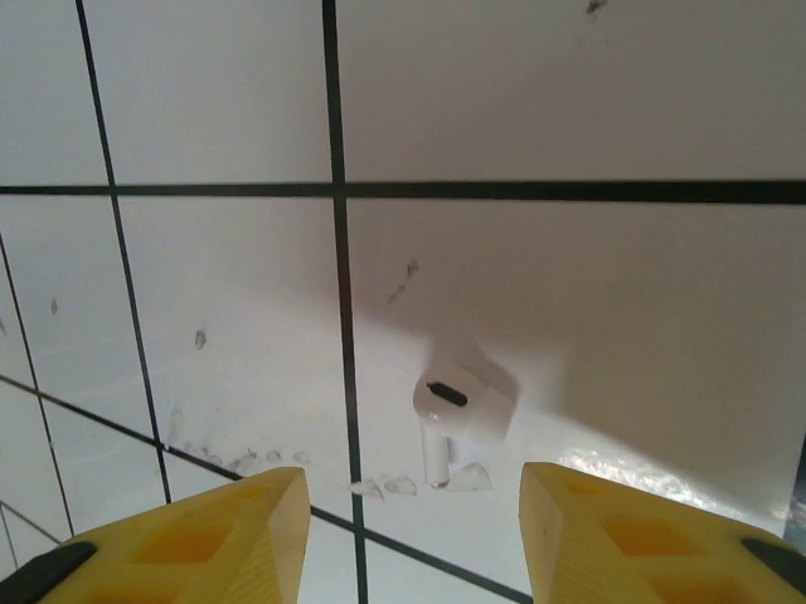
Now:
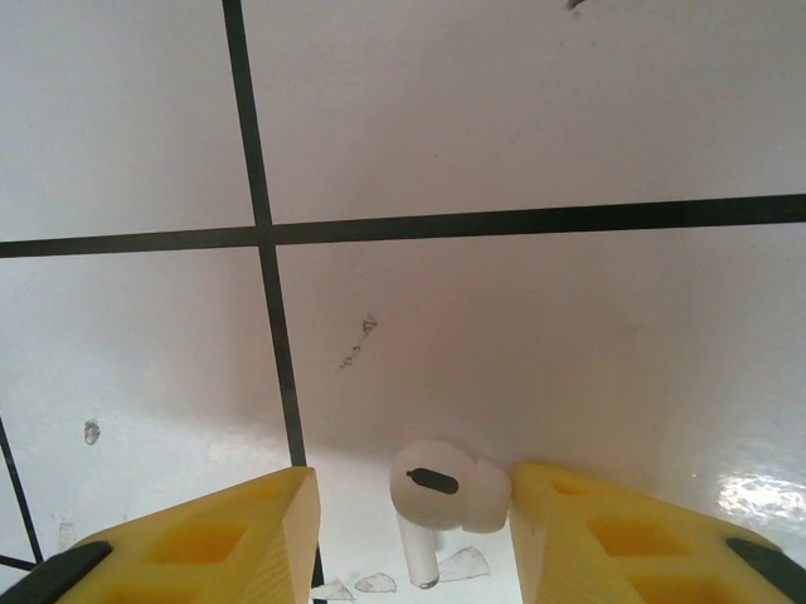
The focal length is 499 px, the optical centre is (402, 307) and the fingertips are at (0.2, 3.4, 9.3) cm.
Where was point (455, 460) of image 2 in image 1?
[468, 383]
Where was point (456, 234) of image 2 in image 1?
[484, 198]
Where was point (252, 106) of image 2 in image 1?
[337, 84]
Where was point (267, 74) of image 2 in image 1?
[352, 56]
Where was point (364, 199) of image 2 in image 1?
[416, 165]
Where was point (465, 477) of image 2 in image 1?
[475, 398]
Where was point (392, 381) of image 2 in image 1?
[426, 316]
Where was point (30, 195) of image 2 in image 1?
[174, 150]
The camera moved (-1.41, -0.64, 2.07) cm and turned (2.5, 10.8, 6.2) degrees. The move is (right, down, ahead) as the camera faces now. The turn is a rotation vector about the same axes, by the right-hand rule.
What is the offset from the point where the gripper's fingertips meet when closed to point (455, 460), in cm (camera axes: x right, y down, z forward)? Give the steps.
Same point in image 1: (468, 383)
Lens distortion: small
Without the rotation = (468, 383) rotated by (-2.5, -10.8, -6.2) degrees = (383, 402)
Disparity in x = 383 - 455 = -72 px
Pixels from centre = 383 - 402 = -19 px
Depth = (focal length * move right - pixels from centre * move ahead) / disparity = (499 * (-1.41) - (-19) * 2.07) / (-72) = (-703.59 - (-39.33)) / (-72) = -664.26 / (-72) = 9.2 cm
Right of the camera = (x - centre x) * depth / focal length = (455 - 402) * 9.2 / 499 = 1.0 cm
Down from the camera = (y - centre y) * depth / focal length = (460 - 307) * 9.2 / 499 = 2.8 cm
Offset = (right, down, depth) - fingertips = (1.0, 2.8, 9.2) - (0.2, 3.4, 9.3) = (0.8, -0.6, -0.1) cm
If I closed now, would that point be between the fingertips? yes
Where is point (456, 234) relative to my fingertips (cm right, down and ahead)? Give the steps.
Same point in image 1: (484, 198)
Lens distortion: small
Without the rotation = (484, 198) rotated by (-2.5, -10.8, -6.2) degrees = (378, 219)
Disparity in x = 378 - 456 = -78 px
Pixels from centre = 378 - 402 = -24 px
Depth = (focal length * move right - pixels from centre * move ahead) / disparity = (499 * (-1.41) - (-24) * 2.07) / (-78) = (-703.59 - (-49.68)) / (-78) = -653.91 / (-78) = 8.4 cm
Right of the camera = (x - centre x) * depth / focal length = (456 - 402) * 8.4 / 499 = 0.9 cm
Down from the camera = (y - centre y) * depth / focal length = (234 - 307) * 8.4 / 499 = -1.2 cm
Offset = (right, down, depth) - fingertips = (0.9, -1.2, 8.4) - (0.2, 3.4, 9.3) = (0.7, -4.6, -0.9) cm
If I closed now, would that point be between the fingertips? no
